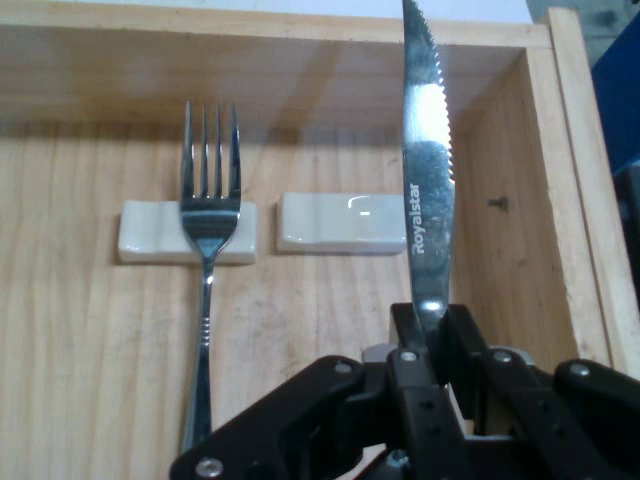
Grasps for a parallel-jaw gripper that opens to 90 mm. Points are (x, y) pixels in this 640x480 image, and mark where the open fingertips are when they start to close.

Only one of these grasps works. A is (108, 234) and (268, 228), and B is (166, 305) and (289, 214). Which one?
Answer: A

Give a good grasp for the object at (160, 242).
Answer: [[97, 276], [237, 280]]

